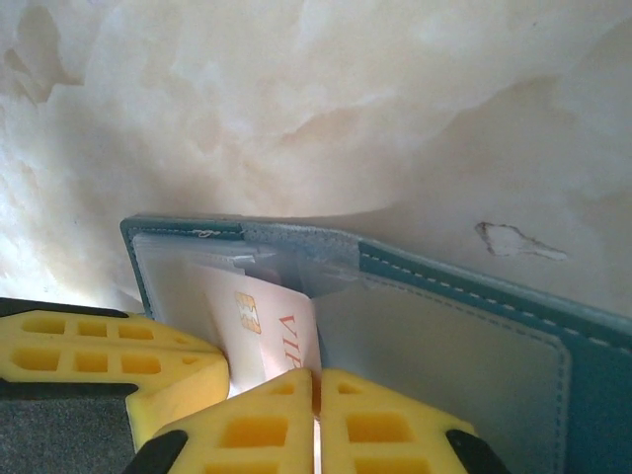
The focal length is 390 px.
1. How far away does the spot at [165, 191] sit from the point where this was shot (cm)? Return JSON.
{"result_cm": 12.7}
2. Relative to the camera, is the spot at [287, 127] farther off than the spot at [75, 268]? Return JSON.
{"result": false}
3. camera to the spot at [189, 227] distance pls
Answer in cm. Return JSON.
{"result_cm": 12.4}
